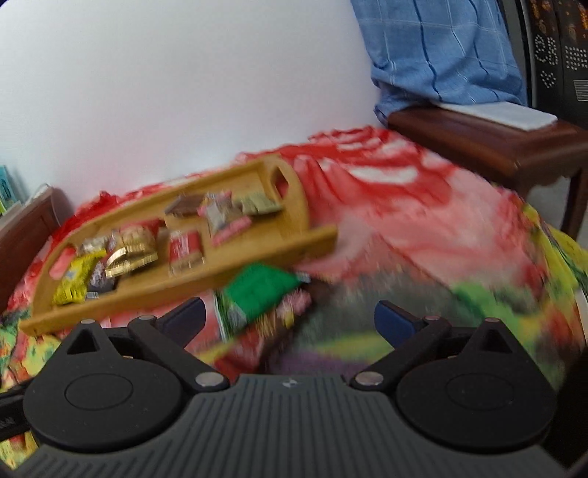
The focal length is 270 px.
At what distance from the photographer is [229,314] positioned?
0.588ft

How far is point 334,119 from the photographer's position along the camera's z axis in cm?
65.4

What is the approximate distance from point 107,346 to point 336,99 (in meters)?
0.696

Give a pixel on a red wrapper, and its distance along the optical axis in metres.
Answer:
[239,349], 0.164 metres

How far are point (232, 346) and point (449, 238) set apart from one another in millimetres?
202

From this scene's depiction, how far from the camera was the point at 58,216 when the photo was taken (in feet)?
2.091

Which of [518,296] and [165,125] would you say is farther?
[165,125]

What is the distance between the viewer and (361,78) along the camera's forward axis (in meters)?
0.602

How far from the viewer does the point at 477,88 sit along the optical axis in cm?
50.7

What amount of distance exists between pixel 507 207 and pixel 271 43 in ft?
1.933

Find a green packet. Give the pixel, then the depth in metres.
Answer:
(257, 294), 0.183 metres

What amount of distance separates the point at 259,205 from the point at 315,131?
45.4 cm

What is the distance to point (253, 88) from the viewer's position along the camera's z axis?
0.587 meters

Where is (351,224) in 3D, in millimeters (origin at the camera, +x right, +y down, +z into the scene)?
(55, -8, 243)

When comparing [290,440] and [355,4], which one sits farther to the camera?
[355,4]

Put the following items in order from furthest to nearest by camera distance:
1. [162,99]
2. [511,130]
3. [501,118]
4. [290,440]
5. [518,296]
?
[162,99]
[501,118]
[511,130]
[518,296]
[290,440]

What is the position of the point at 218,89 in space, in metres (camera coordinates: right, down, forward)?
(-0.171, -0.343, 0.575)

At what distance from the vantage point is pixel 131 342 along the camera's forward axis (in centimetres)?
7.5

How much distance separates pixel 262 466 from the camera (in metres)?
0.033
